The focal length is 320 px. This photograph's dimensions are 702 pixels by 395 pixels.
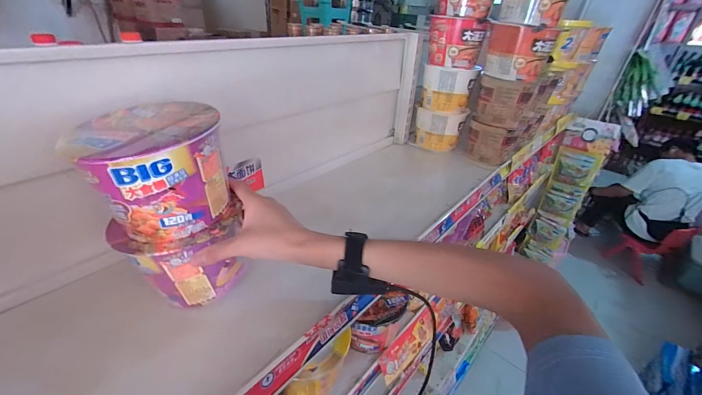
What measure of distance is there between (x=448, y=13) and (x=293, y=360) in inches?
29.50

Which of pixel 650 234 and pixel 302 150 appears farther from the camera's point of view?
pixel 650 234

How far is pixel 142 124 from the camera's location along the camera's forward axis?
1.096 feet

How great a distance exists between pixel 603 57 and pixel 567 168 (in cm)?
46.5

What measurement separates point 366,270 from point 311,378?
0.815 ft

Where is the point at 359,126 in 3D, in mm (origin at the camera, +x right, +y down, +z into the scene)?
(22, -178, 798)

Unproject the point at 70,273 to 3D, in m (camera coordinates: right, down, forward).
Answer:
(-0.370, 0.100, 0.420)

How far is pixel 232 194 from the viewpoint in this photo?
0.400 metres

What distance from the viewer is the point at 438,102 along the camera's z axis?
788 millimetres

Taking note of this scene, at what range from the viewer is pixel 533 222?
5.142ft

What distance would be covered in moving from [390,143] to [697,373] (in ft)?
4.015

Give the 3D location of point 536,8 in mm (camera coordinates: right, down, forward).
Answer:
(363, -369, 624)

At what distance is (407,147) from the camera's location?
92.9 centimetres

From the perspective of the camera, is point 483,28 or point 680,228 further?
point 680,228

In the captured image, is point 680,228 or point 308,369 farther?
point 680,228

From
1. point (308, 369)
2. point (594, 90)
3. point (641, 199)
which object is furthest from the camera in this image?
point (641, 199)

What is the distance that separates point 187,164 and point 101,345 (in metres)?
0.246

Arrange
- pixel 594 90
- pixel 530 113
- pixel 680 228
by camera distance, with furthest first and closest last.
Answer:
pixel 680 228 → pixel 594 90 → pixel 530 113

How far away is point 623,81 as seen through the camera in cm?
125.6

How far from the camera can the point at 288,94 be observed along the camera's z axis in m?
0.594

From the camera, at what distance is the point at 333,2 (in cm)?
239.3

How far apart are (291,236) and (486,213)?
0.841 meters

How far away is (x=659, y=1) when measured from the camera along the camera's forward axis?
3.750 feet
